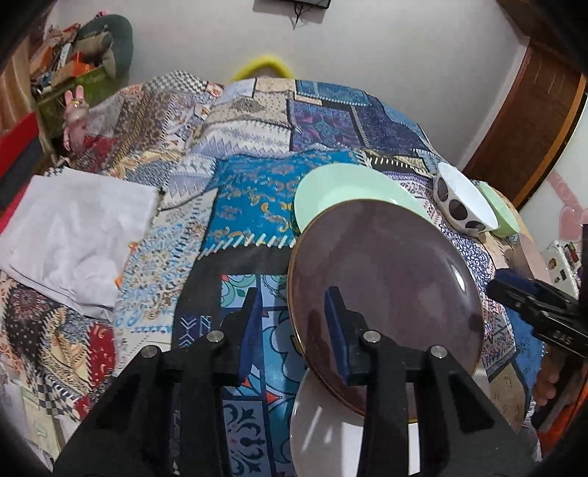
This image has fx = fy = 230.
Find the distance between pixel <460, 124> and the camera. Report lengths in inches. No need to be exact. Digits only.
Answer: 60
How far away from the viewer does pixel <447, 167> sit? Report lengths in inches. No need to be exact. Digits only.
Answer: 12
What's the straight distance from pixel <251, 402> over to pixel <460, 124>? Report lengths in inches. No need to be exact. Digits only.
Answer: 96
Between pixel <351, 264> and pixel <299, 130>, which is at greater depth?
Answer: pixel <299, 130>
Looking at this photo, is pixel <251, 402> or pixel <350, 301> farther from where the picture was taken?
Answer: pixel <350, 301>
